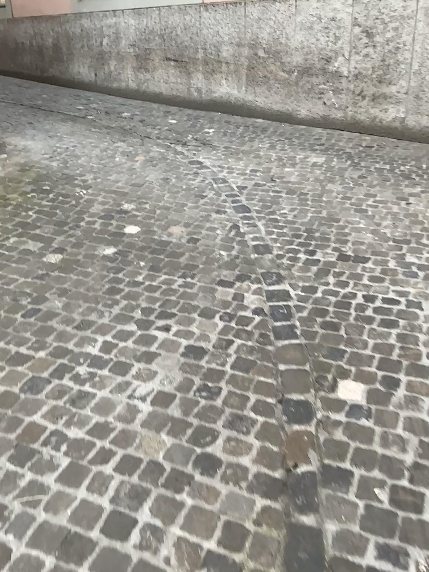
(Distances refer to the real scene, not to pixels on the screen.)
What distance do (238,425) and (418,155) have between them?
3713 mm

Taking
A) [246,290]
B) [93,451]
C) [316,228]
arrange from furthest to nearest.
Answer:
1. [316,228]
2. [246,290]
3. [93,451]

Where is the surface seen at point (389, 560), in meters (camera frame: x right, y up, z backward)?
(0.47, -0.74, -1.49)

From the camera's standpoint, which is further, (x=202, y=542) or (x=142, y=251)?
(x=142, y=251)

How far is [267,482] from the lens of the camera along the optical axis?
174 cm

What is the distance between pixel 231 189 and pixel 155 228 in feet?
2.87

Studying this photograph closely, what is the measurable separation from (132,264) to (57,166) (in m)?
1.93

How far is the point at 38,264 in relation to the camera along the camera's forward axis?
3.08 m

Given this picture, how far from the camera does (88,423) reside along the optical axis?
6.49ft

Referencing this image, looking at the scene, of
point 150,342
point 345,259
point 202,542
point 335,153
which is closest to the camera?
point 202,542

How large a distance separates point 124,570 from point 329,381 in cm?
103

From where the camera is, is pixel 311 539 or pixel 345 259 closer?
pixel 311 539

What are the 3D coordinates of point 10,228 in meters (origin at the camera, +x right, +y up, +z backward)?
(-1.30, 0.37, -3.52)

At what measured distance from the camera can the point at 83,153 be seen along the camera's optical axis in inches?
192

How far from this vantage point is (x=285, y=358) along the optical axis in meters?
2.29

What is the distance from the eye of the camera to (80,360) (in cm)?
230

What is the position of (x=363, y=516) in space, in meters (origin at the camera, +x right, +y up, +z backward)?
(0.43, -0.67, -1.62)

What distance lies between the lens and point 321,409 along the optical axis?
2011 mm

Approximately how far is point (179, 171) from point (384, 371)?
9.19 feet

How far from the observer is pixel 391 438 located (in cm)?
187

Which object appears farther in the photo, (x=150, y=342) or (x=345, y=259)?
(x=345, y=259)

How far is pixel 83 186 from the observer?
4.17 m

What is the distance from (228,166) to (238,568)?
11.8ft
